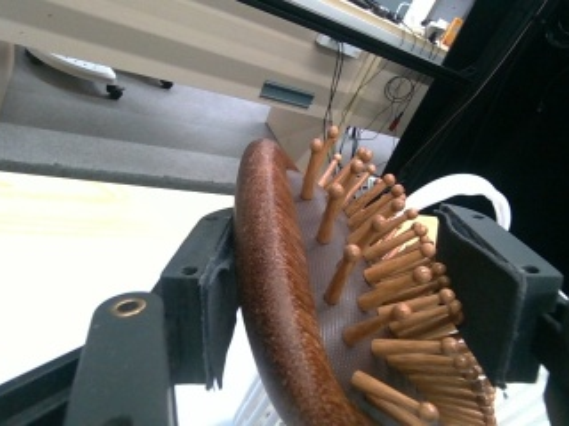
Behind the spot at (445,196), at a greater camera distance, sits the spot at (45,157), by 3.5ft.
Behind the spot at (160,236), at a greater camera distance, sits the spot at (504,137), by 3.4ft.
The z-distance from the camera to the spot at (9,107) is 4.5ft.
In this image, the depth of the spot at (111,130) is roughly 4.9ft.
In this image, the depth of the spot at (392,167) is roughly 4.8ft.
